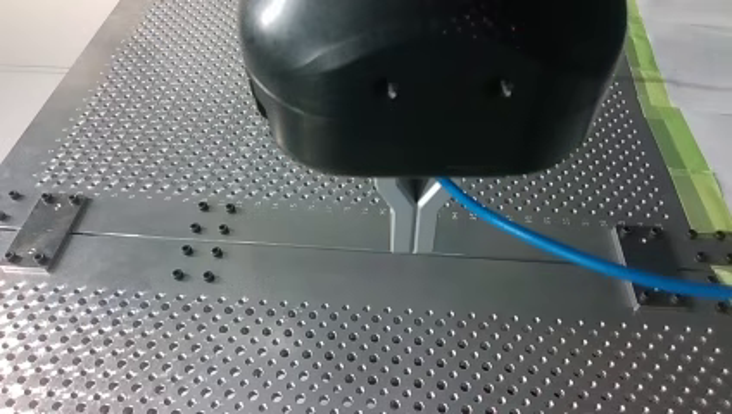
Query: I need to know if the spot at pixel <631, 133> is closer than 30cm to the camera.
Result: Nope.
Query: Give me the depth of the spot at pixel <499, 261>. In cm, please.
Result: 53.7cm.
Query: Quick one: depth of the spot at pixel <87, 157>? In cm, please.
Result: 62.5cm.
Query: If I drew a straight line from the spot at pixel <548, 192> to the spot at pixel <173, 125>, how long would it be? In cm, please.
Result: 46.5cm.
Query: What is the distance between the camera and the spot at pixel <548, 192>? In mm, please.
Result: 599mm.
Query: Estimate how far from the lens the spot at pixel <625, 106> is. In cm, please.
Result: 70.1cm.
